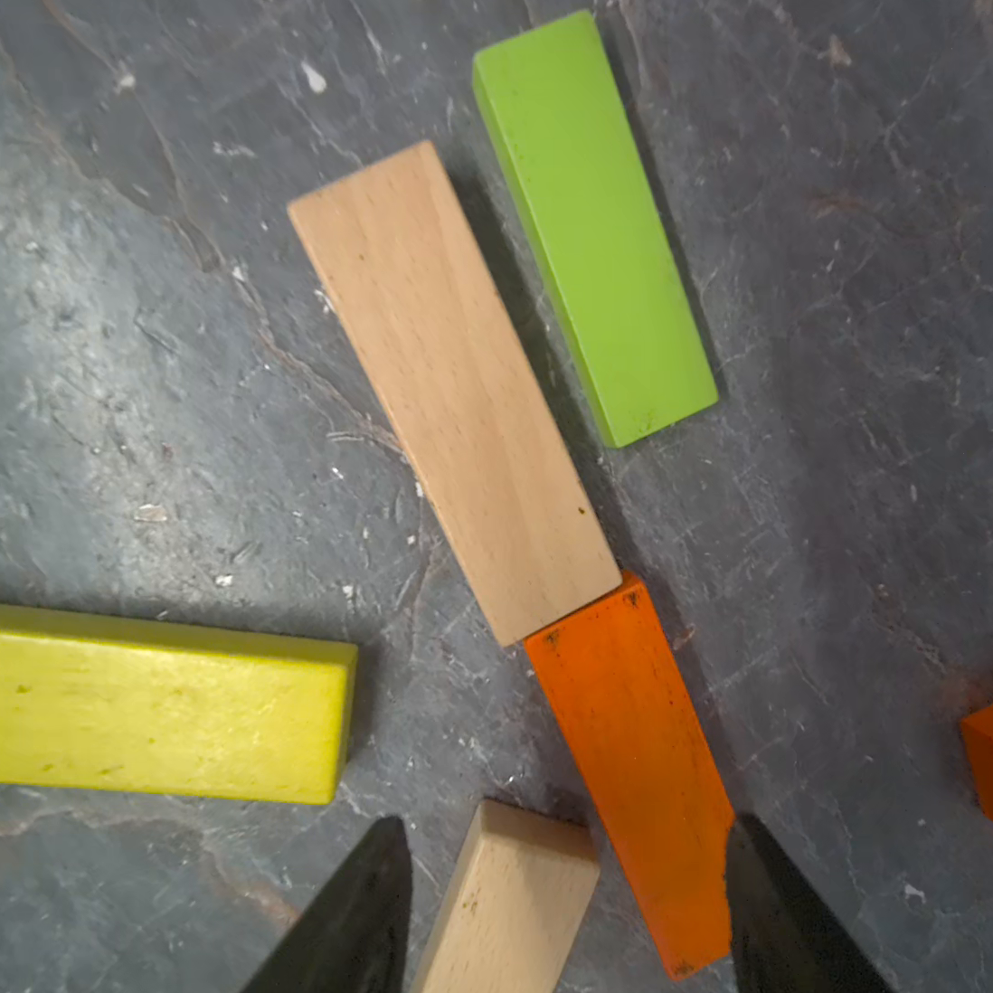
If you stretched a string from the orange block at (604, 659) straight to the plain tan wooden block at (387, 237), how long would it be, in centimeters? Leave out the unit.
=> 9.3
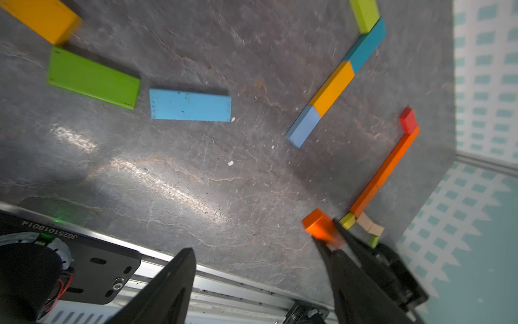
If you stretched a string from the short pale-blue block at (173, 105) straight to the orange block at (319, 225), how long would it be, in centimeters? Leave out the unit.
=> 21.8
